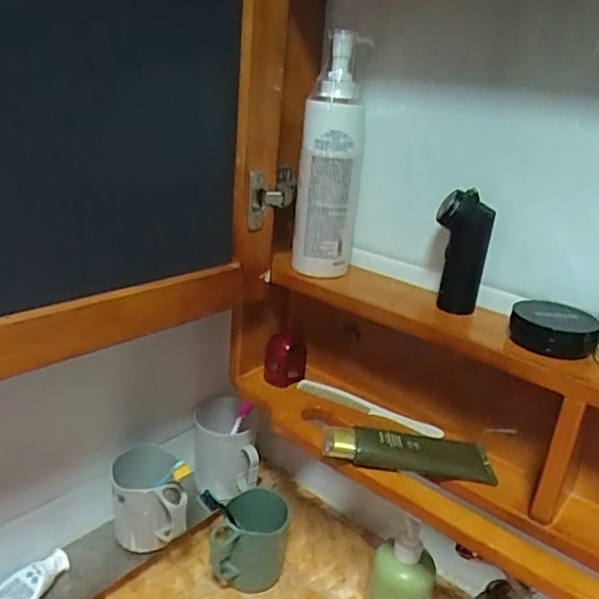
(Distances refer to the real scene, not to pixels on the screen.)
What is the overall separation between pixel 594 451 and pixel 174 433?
486mm

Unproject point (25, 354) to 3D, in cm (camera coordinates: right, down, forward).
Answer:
(-22.1, 4.4, 45.8)

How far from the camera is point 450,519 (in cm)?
52.8

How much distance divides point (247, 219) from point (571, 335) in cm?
33.2

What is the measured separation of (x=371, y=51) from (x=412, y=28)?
0.146 ft

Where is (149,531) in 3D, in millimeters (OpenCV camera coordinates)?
(-196, 303, 741)

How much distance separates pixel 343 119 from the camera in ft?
1.888

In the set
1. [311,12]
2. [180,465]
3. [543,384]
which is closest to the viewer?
[543,384]

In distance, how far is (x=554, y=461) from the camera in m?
0.488

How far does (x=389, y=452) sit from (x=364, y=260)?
0.225 meters

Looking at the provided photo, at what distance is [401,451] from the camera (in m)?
0.577

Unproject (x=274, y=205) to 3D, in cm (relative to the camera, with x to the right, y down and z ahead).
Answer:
(-2.7, -10.3, 62.3)

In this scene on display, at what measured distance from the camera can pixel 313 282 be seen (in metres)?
0.653

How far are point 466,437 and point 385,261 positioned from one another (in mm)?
221

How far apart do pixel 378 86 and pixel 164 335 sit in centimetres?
35.0

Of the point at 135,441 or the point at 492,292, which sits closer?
the point at 492,292

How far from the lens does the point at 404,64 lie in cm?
57.7

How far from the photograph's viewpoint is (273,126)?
581 millimetres

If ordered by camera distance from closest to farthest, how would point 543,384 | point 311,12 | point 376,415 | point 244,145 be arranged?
1. point 543,384
2. point 244,145
3. point 311,12
4. point 376,415

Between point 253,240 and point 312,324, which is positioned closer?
point 253,240

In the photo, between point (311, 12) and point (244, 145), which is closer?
point (244, 145)

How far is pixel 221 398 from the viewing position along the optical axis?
875 millimetres

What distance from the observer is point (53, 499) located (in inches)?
26.46
